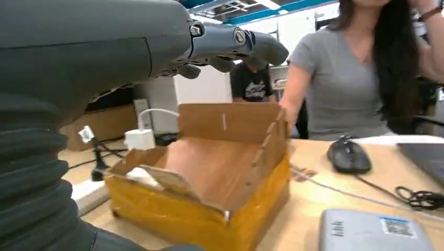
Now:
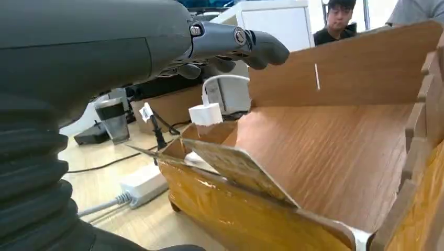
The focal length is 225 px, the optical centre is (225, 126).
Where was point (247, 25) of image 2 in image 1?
hidden
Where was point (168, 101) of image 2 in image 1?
[96, 117]
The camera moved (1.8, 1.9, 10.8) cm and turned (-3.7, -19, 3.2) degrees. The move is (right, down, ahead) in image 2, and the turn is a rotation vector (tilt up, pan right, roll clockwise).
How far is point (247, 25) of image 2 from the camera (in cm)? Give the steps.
Same point in image 1: hidden, so can't triangulate
Depth by eye ~ 40.9 cm
